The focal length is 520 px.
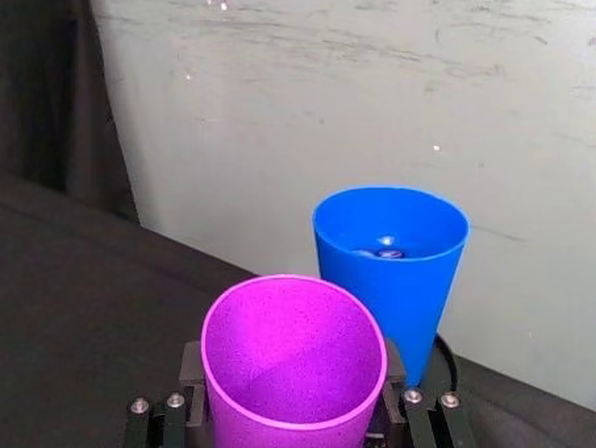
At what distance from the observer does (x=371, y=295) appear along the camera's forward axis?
20.5 cm

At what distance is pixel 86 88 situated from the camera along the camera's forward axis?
2.702 ft

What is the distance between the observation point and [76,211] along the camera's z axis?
0.571 m

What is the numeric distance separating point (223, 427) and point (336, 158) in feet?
1.920

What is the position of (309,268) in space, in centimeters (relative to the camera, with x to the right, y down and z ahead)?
(1.7, 6.9, 83.1)

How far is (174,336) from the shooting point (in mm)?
409

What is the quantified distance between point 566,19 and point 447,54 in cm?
11.4

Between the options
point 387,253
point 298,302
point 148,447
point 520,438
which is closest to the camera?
point 148,447

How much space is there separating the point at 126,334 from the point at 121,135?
633mm

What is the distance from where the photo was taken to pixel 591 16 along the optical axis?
18.71 inches

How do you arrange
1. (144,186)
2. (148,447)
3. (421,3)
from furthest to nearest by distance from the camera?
1. (144,186)
2. (421,3)
3. (148,447)

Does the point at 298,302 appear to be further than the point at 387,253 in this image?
No

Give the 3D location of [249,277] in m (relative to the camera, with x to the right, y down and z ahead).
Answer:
(-0.045, 0.048, 0.473)

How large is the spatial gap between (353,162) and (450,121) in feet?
0.471

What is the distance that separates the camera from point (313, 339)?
0.171 metres

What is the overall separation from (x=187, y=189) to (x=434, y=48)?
1.679ft

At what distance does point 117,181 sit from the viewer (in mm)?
871

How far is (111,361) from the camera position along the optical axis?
38.4cm

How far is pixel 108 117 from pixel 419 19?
0.528 m

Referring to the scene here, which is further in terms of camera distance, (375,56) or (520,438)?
(375,56)

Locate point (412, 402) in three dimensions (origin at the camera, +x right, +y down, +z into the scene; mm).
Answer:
(31, 48, 146)

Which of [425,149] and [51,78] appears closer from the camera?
[425,149]

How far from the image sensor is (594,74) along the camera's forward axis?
1.627 ft
